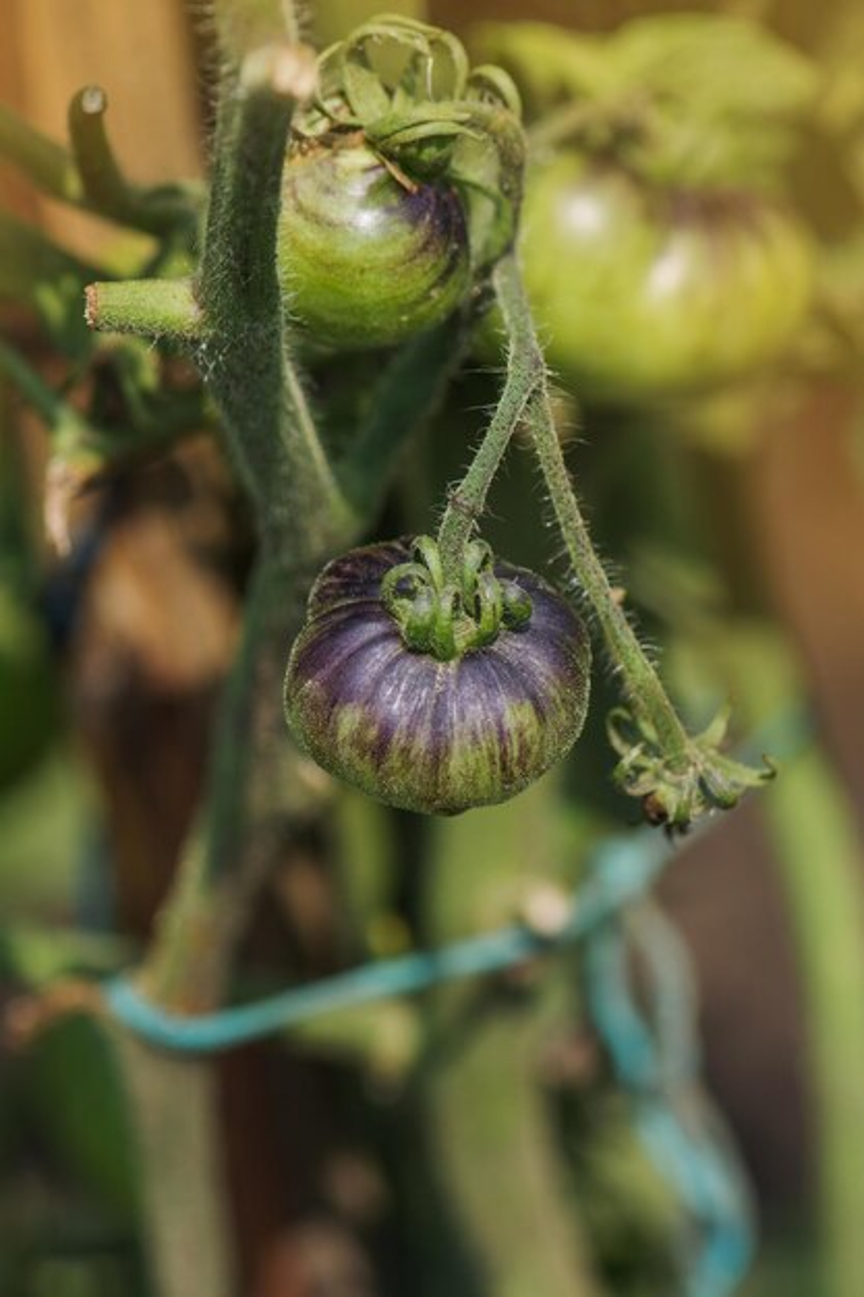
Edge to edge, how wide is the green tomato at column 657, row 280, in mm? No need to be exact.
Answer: 52 mm.
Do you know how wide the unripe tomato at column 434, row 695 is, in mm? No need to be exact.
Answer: 40 mm.
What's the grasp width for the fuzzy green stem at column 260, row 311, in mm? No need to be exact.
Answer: 10 mm.
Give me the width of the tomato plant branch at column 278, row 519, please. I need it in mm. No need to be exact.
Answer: 14 mm.
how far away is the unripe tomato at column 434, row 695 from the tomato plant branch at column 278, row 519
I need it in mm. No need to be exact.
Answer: 72 mm.
